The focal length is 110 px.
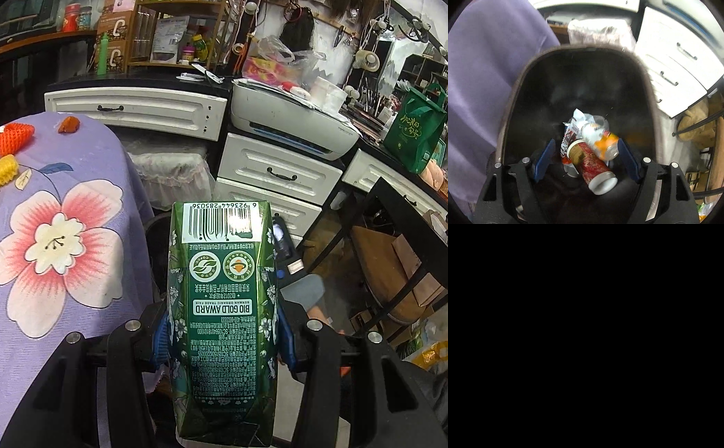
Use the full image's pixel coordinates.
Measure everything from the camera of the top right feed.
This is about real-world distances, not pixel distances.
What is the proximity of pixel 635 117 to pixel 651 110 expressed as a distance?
43 mm

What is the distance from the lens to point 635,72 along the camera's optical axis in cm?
14.7

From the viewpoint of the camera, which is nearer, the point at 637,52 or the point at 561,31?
the point at 637,52

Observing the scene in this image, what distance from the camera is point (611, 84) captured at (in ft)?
0.73

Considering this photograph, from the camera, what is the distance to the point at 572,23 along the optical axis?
1.409 ft

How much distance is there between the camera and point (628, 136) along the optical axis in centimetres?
17.9

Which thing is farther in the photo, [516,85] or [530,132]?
[530,132]

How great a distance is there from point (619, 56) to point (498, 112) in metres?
0.21

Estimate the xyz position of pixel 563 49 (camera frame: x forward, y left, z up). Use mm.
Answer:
(168, 41, 113)

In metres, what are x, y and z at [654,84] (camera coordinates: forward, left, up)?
(0.477, -0.371, 0.143)

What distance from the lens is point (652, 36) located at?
0.28 m

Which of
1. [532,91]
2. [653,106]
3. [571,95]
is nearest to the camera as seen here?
[653,106]

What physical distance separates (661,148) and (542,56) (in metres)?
0.23

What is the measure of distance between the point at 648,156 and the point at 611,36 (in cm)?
46.8

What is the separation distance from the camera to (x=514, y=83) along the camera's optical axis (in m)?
0.14

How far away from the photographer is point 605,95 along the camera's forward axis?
264mm

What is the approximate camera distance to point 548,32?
16.9 cm

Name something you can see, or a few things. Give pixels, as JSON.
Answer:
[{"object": "red cup", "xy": [594, 165]}, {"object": "bottle", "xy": [600, 141]}]
